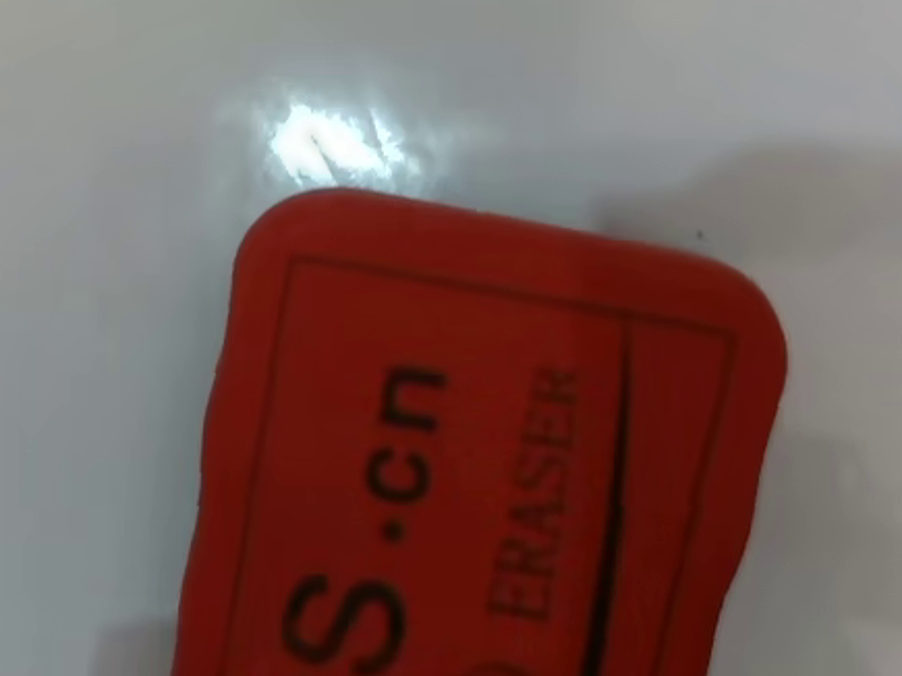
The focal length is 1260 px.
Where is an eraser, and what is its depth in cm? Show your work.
Pixel: (488, 430)
Edges: (187, 570), (705, 664)
Span in the image = √((705 − 187)² + (664 − 570)²) = 526 px
Actual span ≈ 5.4 cm
Depth = focal length × actual span / span in the image = 1260 × 5.4 / 526 = 12.9 cm
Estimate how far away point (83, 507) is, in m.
0.157
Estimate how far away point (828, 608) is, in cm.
14.7
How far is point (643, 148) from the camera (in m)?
0.139
